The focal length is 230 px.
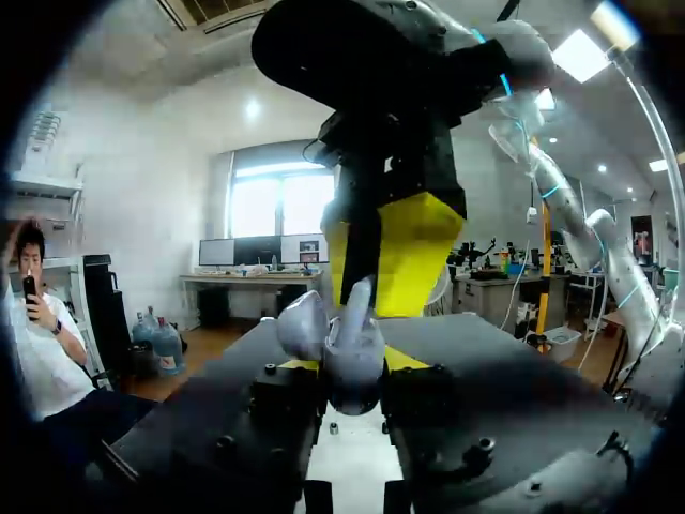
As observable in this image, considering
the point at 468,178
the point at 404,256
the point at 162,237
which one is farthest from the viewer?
the point at 468,178

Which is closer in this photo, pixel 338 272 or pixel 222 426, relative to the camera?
pixel 338 272

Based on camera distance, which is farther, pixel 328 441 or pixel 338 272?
pixel 328 441

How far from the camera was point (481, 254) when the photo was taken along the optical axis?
1.70 m

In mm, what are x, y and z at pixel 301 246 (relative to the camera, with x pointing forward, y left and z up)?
(2564, 594, 175)

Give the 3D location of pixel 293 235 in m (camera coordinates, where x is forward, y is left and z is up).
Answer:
(2.583, 0.692, 0.317)

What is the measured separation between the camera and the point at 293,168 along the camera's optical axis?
289.0cm

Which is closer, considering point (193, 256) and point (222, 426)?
point (222, 426)

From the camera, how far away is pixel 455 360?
0.37 meters

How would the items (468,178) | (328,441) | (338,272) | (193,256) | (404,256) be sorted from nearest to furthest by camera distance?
(404,256)
(338,272)
(328,441)
(193,256)
(468,178)

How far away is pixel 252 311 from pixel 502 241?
3554mm

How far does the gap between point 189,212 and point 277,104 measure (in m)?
1.76

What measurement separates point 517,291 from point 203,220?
3.69 meters

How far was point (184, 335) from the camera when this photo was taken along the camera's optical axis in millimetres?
2035

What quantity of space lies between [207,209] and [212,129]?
118.3 centimetres

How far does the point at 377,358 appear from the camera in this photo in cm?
8.2

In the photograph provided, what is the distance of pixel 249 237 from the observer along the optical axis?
8.465 ft

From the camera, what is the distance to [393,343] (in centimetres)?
48.8

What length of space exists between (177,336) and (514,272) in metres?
2.80

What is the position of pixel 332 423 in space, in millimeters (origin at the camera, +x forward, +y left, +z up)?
(207, 23, -183)

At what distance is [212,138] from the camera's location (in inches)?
88.86

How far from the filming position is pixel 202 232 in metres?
2.67

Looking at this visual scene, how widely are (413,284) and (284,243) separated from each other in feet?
8.66
